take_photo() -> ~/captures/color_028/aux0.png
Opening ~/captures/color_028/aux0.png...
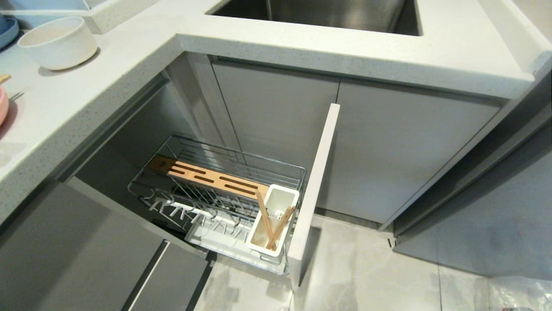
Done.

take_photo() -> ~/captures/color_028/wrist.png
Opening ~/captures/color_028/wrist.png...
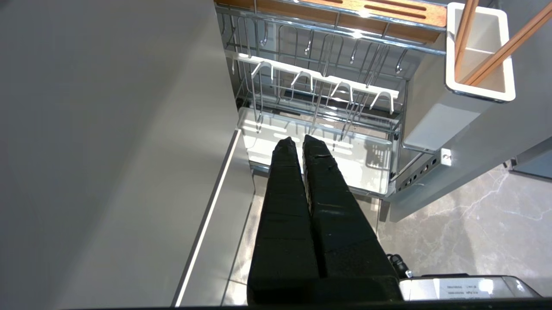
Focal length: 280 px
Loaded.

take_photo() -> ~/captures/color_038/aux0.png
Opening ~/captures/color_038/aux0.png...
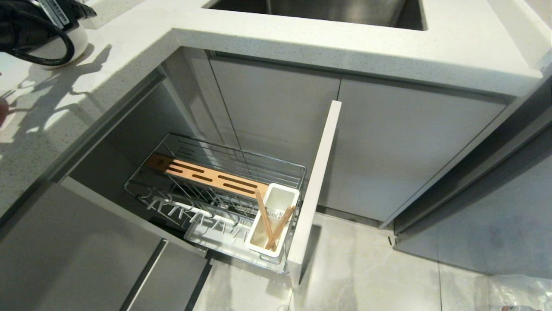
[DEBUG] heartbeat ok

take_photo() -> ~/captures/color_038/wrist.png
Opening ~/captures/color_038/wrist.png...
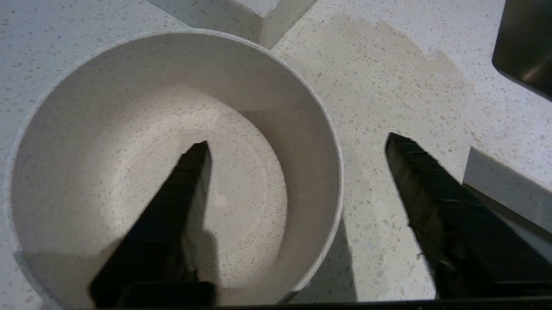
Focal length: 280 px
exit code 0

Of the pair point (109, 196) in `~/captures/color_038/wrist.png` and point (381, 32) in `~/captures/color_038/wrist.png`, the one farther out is point (381, 32) in `~/captures/color_038/wrist.png`.
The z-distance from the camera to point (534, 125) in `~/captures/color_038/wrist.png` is 26.0 cm.
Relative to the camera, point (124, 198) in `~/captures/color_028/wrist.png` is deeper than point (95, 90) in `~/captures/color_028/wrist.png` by 5.1 cm.
